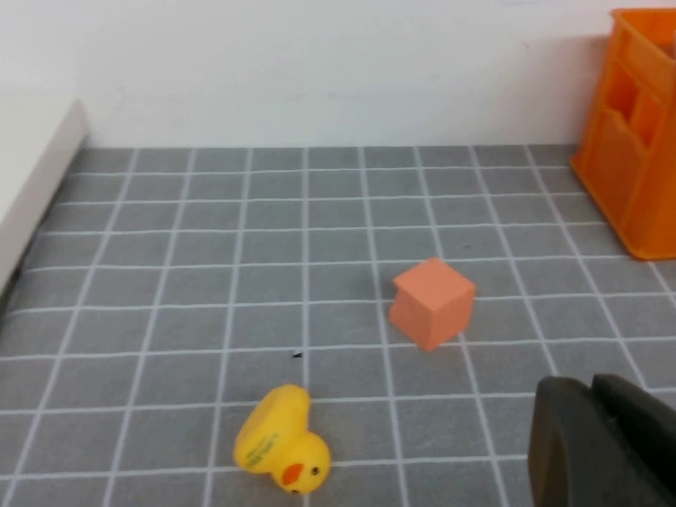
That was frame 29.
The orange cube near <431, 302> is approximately 5.6 cm in width.
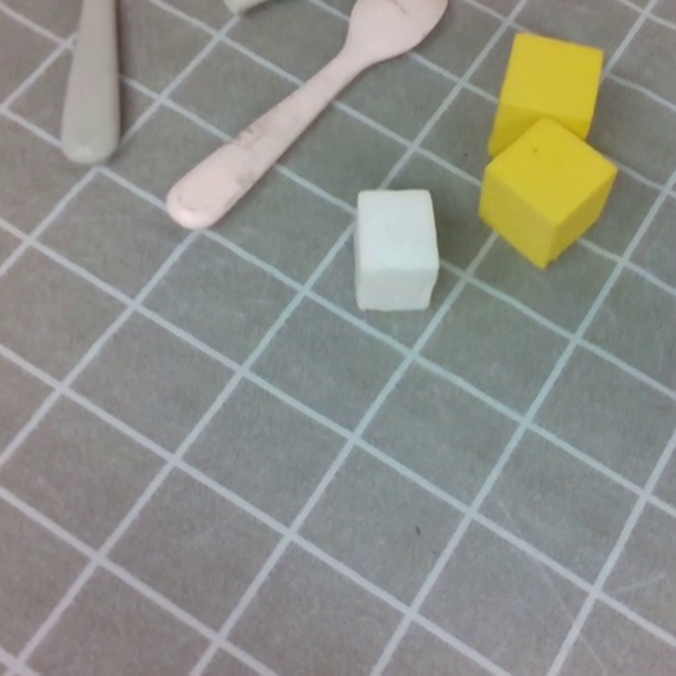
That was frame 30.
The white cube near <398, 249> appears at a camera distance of 33.5 cm.
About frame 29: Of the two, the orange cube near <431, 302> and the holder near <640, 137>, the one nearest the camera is the orange cube.
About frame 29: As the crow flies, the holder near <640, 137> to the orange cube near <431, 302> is 20.8 cm.
